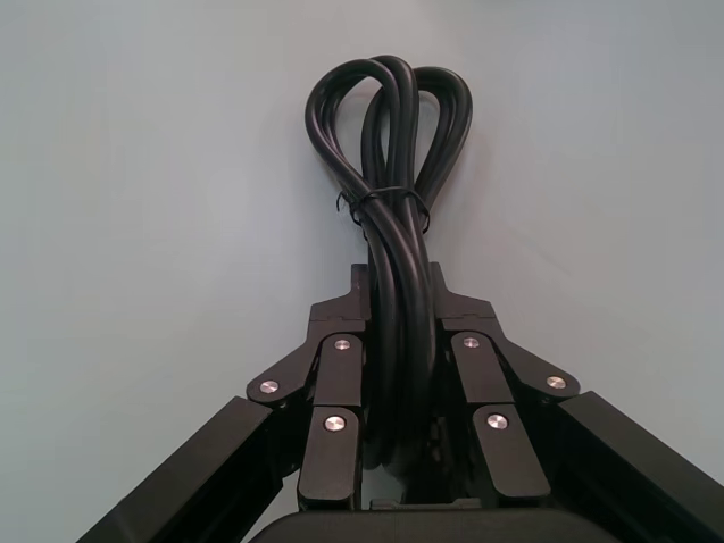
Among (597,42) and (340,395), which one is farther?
(597,42)

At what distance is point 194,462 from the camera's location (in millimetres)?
85

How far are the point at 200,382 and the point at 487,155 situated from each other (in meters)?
0.142

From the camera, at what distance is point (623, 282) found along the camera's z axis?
172 millimetres

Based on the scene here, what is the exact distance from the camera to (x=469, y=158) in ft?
0.674

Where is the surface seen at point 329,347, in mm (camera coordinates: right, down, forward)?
(-8, 18, 121)

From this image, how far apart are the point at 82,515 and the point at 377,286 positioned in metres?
0.120

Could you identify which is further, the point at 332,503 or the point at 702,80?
the point at 702,80

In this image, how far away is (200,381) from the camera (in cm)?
17.2

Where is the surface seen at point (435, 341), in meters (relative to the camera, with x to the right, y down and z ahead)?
(0.020, 0.019, 0.131)

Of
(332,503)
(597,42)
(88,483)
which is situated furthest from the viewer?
(597,42)

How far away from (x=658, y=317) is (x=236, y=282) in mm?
150

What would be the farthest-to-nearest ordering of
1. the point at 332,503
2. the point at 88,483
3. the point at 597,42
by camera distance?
the point at 597,42 > the point at 88,483 > the point at 332,503

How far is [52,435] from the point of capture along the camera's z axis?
17.1 cm

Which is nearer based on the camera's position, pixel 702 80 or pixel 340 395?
pixel 340 395

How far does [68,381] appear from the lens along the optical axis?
0.180 metres

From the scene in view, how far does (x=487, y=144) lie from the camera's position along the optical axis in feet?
0.679

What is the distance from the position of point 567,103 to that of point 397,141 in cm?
9.3

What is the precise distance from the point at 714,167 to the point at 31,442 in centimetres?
26.8

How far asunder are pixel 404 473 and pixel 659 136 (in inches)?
6.42

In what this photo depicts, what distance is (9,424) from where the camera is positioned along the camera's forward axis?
6.95 inches

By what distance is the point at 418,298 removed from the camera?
0.134 metres

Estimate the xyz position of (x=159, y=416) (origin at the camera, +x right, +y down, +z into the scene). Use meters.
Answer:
(-0.069, 0.049, 0.168)
